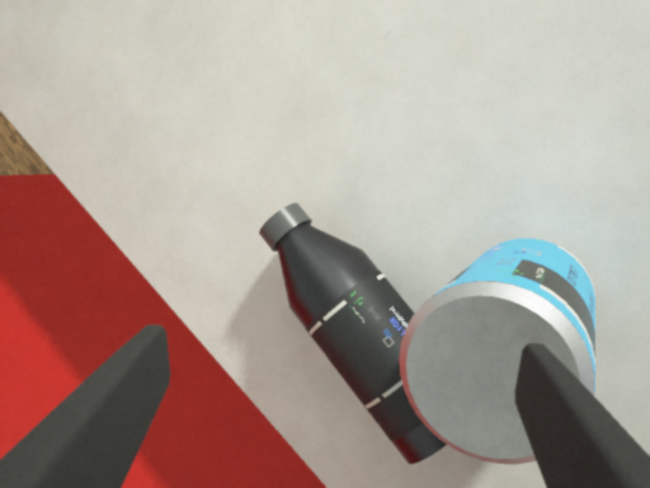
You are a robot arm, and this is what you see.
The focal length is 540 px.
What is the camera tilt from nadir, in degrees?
28°

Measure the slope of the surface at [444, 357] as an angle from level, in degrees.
0°

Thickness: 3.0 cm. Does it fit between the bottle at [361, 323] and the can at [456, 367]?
no

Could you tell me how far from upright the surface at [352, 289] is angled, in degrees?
46°

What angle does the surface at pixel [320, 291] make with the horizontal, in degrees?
14°

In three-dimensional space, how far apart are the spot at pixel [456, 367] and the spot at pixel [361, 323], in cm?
9.7 cm

